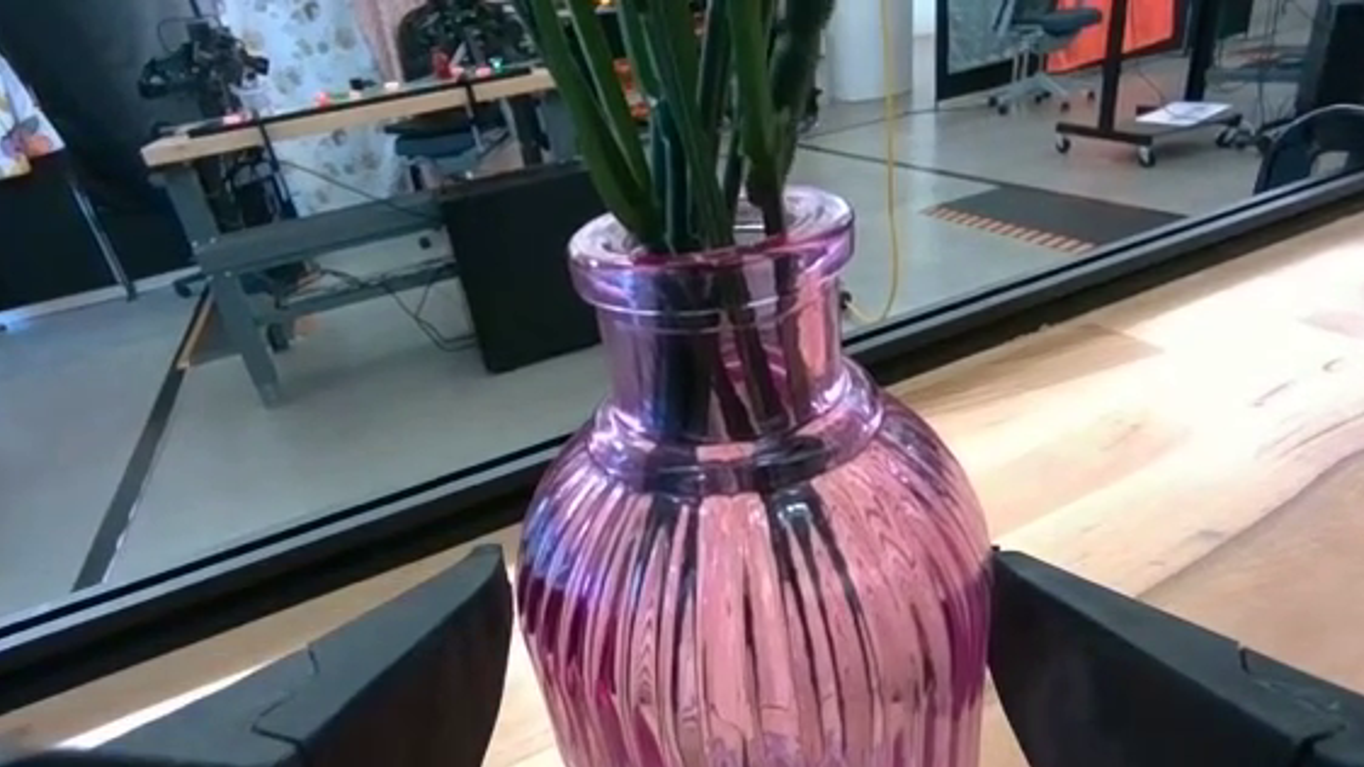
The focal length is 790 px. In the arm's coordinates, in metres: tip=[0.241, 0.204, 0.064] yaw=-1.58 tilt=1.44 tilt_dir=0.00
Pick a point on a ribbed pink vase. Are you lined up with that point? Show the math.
Ribbed pink vase: at (741, 605)
Going straight down, the gripper lands at: (749, 581)
Gap right in the picture ≈ -0.002 m
Gap up in the picture ≈ -0.020 m
Picture right, in the arm's axes = (cos(yaw), sin(yaw)) = (cos(-1.58), sin(-1.58)) = (-0.009, -1.000)
Picture up, in the arm's axes = (-sin(yaw), cos(yaw)) = (1.000, -0.009)
Move = gap right × picture right + gap up × picture up = -0.002 × (-0.009, -1.000) + (-0.020) × (1.000, -0.009) = (-0.020, 0.002) m
New position = tip + move = (0.241, 0.204) + (-0.020, 0.002) = (0.221, 0.206) m
Distance to move = √((-0.020)² + 0.002²) = 0.02010 m
Lined up (within 0.02 m)? 0.02010 ≥ 0.02, so no
